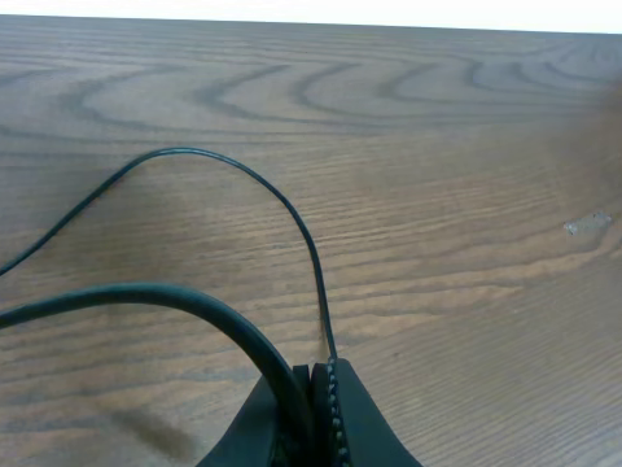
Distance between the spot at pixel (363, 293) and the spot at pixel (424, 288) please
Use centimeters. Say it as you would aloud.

six centimetres

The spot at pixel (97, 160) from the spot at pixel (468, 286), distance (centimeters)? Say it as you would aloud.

thirty-three centimetres

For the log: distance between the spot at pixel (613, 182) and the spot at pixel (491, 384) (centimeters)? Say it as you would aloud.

thirty-five centimetres

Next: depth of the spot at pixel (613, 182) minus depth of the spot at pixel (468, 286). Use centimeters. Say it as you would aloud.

fourteen centimetres

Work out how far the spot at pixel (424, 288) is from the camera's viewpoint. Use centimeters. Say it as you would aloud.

thirty-seven centimetres

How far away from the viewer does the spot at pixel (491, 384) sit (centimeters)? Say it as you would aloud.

thirty-five centimetres

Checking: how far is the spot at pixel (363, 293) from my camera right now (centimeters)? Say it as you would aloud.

thirty-five centimetres

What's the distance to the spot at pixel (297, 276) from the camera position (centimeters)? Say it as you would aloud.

thirty-four centimetres

